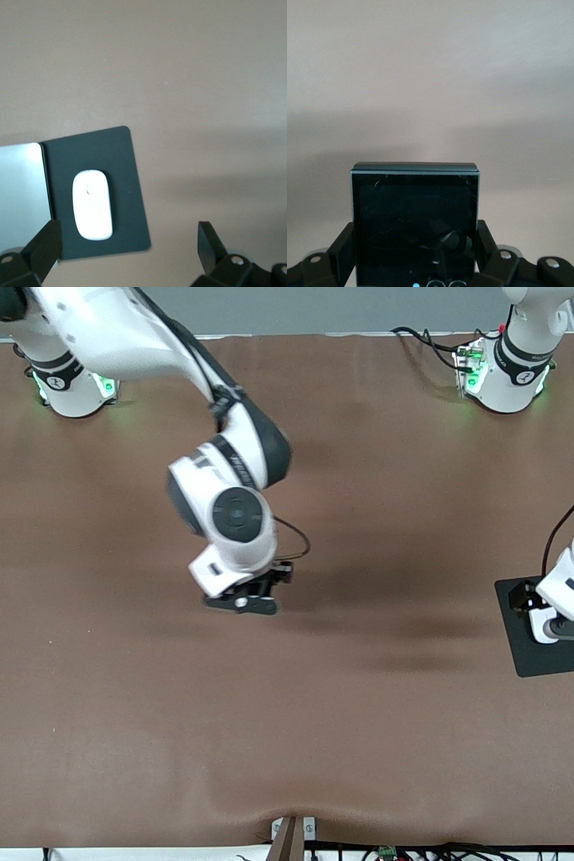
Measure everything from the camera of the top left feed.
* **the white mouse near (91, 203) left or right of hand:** left
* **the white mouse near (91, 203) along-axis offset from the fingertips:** 198 millimetres
